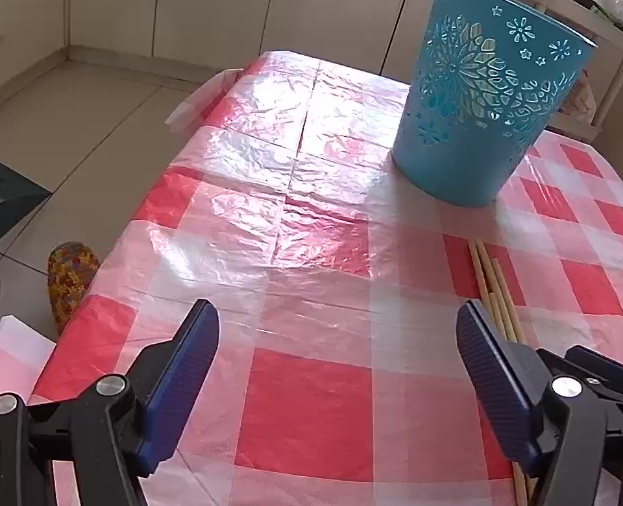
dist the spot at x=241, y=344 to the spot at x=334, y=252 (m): 0.082
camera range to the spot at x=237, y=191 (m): 0.243
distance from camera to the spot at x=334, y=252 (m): 0.228
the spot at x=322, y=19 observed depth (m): 0.975
